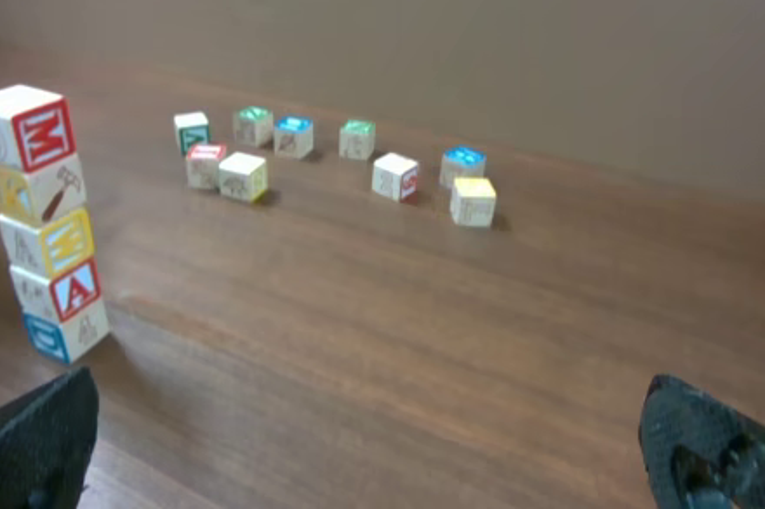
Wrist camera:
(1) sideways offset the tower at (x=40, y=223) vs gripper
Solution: Something like 6.4 inches left.
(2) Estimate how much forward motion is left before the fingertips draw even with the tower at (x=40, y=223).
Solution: Roughly 6.7 inches.
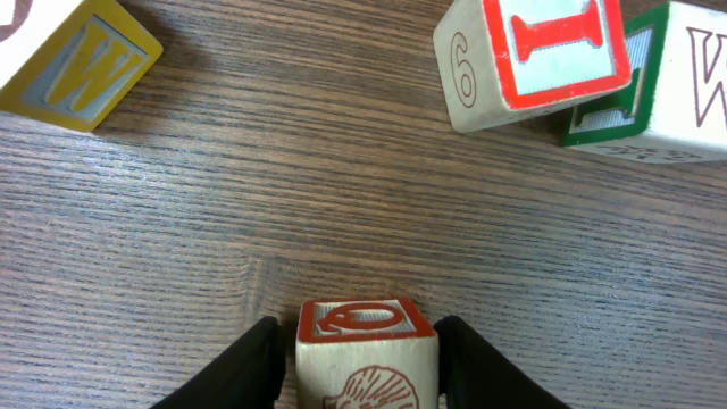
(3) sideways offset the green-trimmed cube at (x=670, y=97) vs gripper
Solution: Something like 2.7 inches right.
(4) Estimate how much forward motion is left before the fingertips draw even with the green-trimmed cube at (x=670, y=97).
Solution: Roughly 0.5 inches.
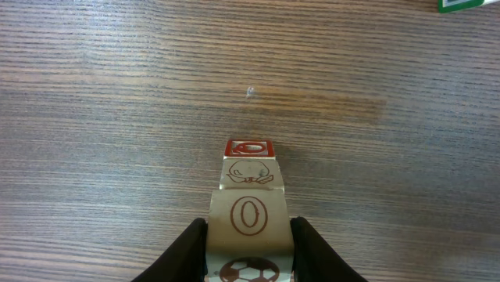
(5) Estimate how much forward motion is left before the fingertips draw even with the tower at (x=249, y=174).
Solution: Roughly 1.2 inches.
